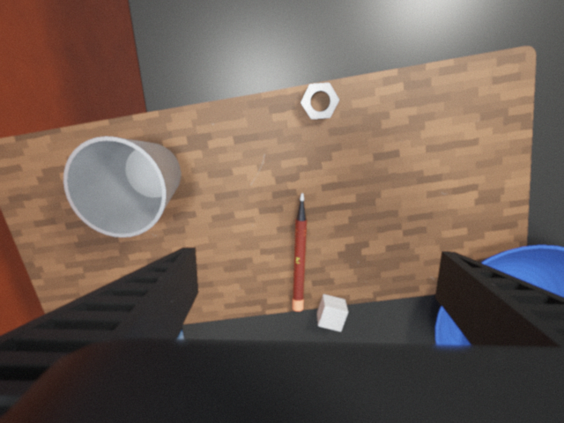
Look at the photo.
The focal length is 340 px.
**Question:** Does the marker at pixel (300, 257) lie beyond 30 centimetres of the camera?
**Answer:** yep

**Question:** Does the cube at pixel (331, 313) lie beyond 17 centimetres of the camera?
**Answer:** yep

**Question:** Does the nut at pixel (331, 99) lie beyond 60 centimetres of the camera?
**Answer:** nope

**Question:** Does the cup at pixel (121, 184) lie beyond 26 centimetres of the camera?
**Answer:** yep

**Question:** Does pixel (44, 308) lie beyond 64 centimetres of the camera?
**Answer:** nope

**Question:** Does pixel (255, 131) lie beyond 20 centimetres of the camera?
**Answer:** yep

